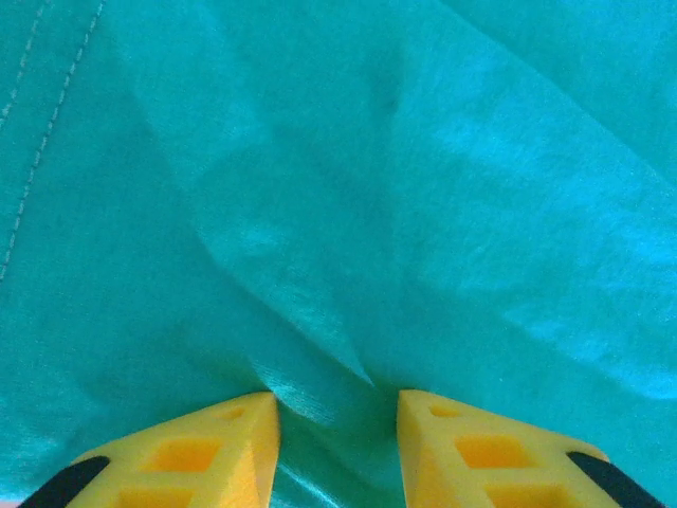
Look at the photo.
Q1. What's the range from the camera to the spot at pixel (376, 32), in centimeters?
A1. 7.5

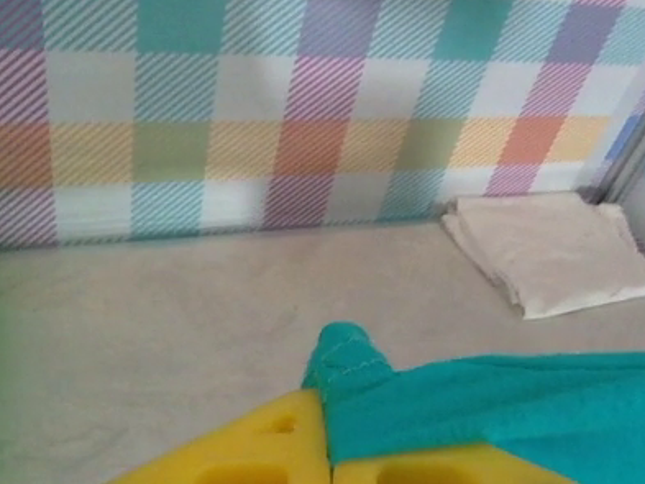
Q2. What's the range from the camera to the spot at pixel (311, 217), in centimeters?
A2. 90.4

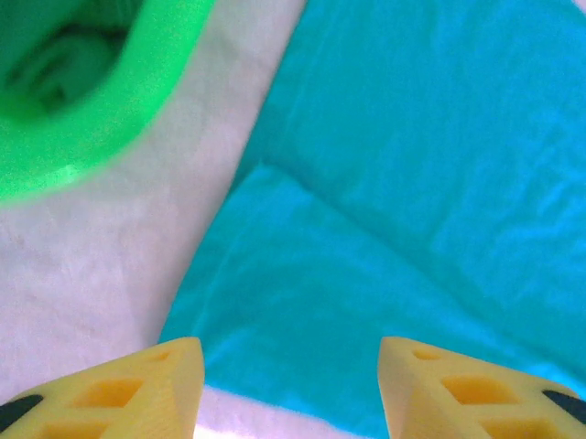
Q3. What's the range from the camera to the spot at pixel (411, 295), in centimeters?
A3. 22.4

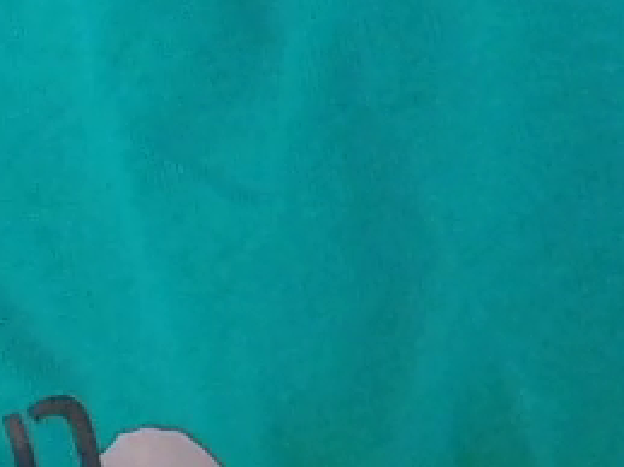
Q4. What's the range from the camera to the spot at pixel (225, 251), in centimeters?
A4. 9.4

